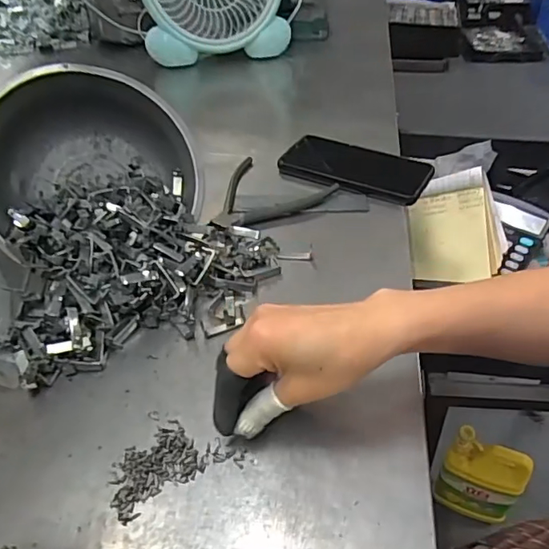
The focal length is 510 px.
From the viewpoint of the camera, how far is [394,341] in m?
0.29

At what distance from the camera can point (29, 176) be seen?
48.8cm

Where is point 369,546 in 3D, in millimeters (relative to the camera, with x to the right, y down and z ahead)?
(56, 159, 280)

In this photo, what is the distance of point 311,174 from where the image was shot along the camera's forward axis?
1.880ft

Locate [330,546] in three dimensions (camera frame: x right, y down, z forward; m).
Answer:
(0.033, 0.159, 0.281)

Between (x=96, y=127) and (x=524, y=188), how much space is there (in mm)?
598

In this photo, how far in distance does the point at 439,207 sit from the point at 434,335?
449 millimetres

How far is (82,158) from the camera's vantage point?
0.51m

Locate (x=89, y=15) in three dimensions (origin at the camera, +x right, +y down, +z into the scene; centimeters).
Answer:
(-31.5, -44.0, 94.9)

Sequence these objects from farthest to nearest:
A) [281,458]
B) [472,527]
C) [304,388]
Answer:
[472,527], [281,458], [304,388]

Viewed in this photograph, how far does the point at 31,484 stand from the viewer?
0.33 metres

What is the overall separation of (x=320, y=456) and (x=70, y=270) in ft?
0.82

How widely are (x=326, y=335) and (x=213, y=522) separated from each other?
0.436ft

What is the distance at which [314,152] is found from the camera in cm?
59.5

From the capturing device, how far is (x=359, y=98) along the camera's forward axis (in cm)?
73.0

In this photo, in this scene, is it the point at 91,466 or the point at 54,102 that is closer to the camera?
the point at 91,466

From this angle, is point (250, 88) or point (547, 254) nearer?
point (547, 254)

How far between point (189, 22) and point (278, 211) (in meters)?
0.43

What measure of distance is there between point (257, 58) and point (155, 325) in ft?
1.89

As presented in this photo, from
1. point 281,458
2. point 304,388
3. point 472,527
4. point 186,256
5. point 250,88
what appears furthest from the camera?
point 472,527

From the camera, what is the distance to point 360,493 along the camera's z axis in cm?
30.5

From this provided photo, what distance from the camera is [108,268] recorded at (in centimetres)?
43.7

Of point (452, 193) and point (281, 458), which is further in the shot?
point (452, 193)
